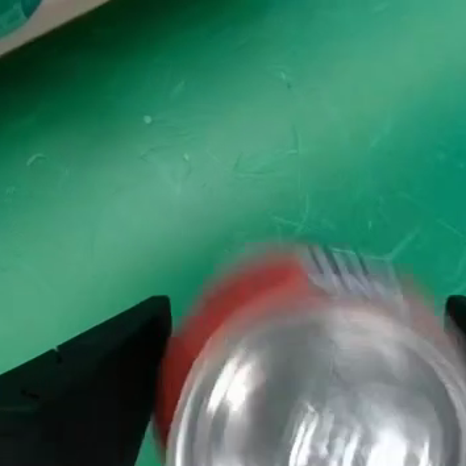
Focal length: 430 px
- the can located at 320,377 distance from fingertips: 3.6 cm
